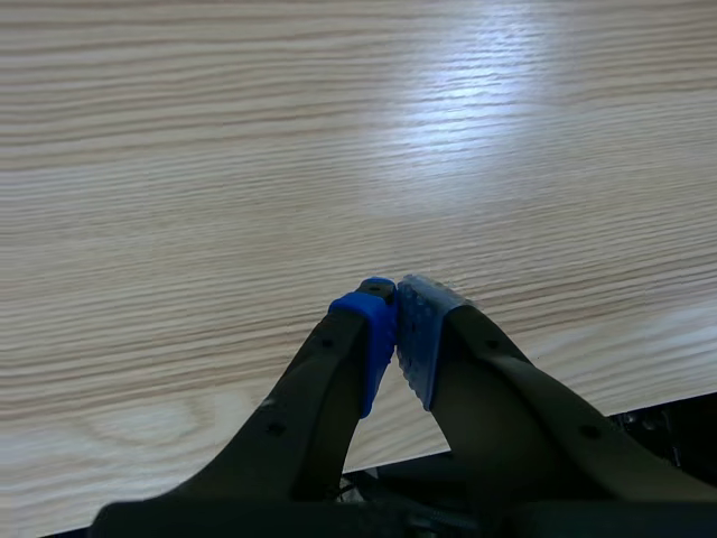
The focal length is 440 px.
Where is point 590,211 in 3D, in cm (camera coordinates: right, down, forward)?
(9.0, -2.6, 17.3)

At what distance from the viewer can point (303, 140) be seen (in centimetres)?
16.2

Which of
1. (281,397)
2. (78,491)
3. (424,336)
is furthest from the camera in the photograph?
(78,491)

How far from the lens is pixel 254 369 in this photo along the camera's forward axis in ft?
0.497

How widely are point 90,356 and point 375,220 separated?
0.108 m

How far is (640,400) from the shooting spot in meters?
0.167

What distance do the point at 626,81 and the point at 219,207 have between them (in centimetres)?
17.2

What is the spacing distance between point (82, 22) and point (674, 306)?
24.8 centimetres

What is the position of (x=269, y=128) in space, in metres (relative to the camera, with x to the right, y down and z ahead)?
(-0.034, -0.055, 0.161)

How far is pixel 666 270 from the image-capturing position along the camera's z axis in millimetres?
174

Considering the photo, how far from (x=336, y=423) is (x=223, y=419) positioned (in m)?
0.080

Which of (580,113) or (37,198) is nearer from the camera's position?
(37,198)

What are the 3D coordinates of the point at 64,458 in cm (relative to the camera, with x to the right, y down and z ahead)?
(-9.7, 5.9, 14.2)

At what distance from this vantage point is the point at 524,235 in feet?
0.553

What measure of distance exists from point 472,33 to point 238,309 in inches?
5.57

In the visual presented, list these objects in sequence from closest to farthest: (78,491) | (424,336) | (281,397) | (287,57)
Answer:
(281,397) < (424,336) < (78,491) < (287,57)

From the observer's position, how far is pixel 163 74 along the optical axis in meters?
0.159

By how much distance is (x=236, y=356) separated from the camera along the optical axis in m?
0.151

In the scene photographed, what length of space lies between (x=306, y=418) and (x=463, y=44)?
16.3cm

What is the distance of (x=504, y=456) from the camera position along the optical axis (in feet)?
0.261

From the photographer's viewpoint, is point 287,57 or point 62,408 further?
point 287,57

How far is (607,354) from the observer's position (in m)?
0.167
